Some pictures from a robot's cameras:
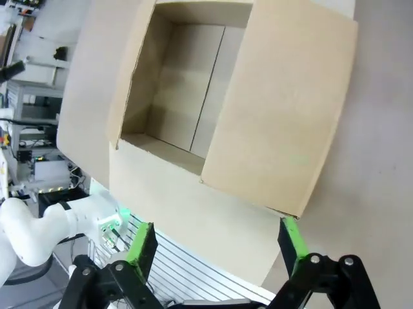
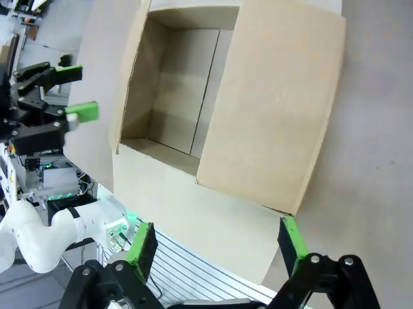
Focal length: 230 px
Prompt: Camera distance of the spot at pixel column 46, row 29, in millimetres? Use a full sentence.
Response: The z-distance from the camera to the spot at pixel column 46, row 29 is 2833 mm.

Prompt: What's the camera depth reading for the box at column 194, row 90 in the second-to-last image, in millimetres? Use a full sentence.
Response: The box at column 194, row 90 in the second-to-last image has a depth from the camera of 418 mm.

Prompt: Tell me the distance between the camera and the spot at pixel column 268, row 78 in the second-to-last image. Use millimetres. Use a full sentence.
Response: The distance between the lens and the spot at pixel column 268, row 78 in the second-to-last image is 224 mm.

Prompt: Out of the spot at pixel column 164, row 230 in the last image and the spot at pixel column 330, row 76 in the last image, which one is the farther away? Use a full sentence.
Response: Of the two, the spot at pixel column 164, row 230 in the last image and the spot at pixel column 330, row 76 in the last image, the farther is the spot at pixel column 164, row 230 in the last image.

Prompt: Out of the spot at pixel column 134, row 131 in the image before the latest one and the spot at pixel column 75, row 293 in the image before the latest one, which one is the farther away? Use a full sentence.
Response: Of the spot at pixel column 134, row 131 in the image before the latest one and the spot at pixel column 75, row 293 in the image before the latest one, the more distant from the viewpoint is the spot at pixel column 134, row 131 in the image before the latest one.

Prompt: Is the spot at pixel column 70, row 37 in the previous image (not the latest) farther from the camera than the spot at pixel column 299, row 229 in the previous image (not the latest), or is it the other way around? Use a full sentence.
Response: Between the spot at pixel column 70, row 37 in the previous image (not the latest) and the spot at pixel column 299, row 229 in the previous image (not the latest), the one lying at greater depth is the spot at pixel column 70, row 37 in the previous image (not the latest).

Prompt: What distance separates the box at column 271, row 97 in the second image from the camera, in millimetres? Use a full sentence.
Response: In camera coordinates, the box at column 271, row 97 in the second image has a depth of 232 mm.

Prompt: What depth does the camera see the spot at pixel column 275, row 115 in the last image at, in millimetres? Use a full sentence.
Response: The camera sees the spot at pixel column 275, row 115 in the last image at a depth of 235 mm.

